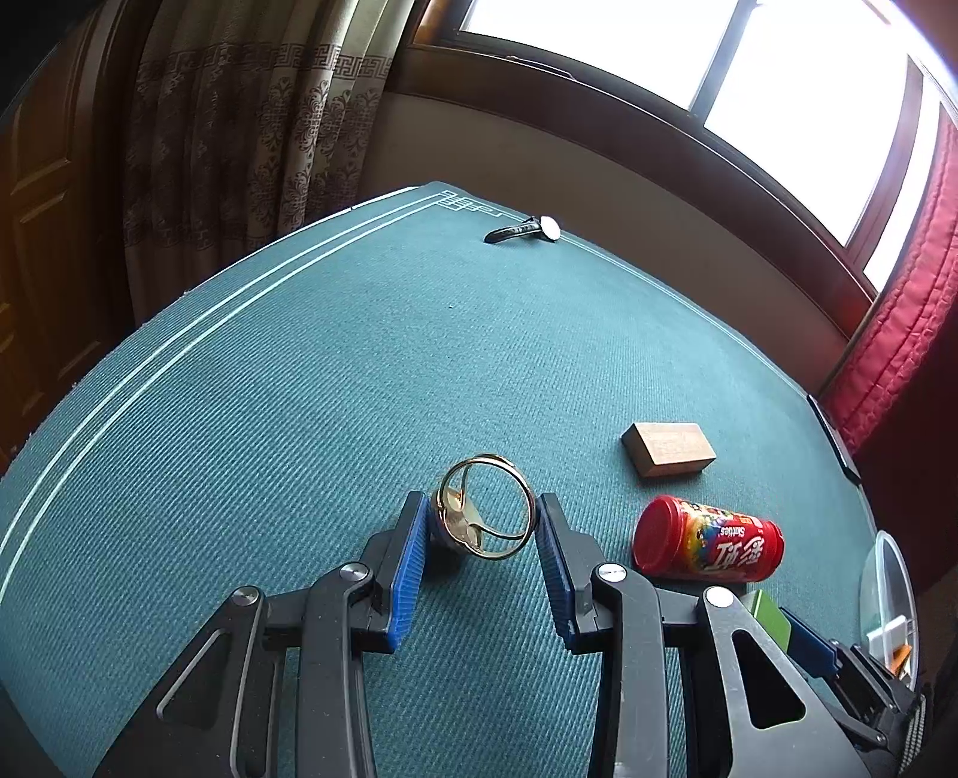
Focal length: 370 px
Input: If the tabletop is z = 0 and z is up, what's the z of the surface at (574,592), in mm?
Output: about 52 mm
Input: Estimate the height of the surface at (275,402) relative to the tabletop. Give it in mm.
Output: about 0 mm
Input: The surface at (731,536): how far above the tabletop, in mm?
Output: about 29 mm
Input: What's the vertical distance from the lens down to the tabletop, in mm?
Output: about 122 mm
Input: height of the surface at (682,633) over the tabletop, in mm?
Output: about 60 mm
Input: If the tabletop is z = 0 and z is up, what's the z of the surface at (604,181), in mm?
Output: about 74 mm
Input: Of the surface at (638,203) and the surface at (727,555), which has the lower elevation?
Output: the surface at (727,555)
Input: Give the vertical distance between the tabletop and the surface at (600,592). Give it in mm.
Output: about 52 mm
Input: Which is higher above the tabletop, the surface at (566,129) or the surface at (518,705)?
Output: the surface at (566,129)
